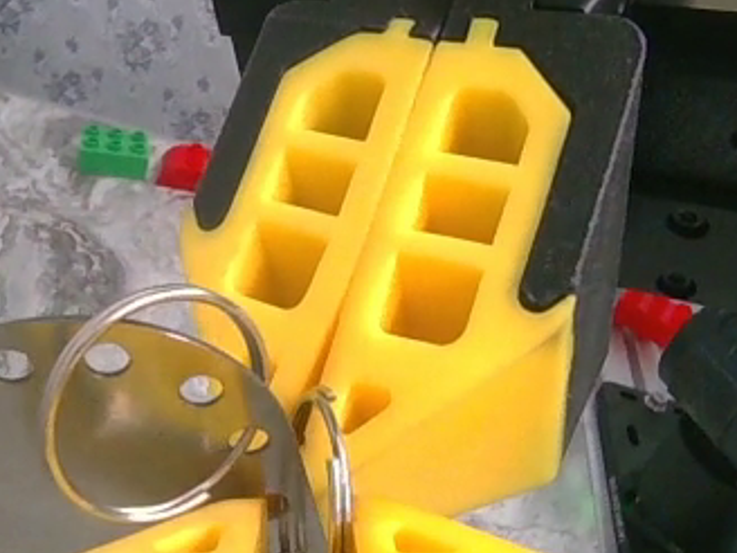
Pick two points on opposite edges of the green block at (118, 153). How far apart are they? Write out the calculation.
True span ≈ 4.8 cm
Edges: (79, 147), (148, 158)
Span in pixels = √((148 - 79)² + (158 - 147)²) = 70 px
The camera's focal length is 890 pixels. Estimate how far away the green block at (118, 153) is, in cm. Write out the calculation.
Distance = focal length · true span / span in pixels = 890 · 4.8 / 70 = 61.0 cm
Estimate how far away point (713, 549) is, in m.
0.428
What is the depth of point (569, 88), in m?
0.108
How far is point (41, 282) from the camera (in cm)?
51.4
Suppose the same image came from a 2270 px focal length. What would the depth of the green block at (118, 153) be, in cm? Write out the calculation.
Distance = focal length · true span / span in pixels = 2270 · 4.8 / 70 = 155.7 cm
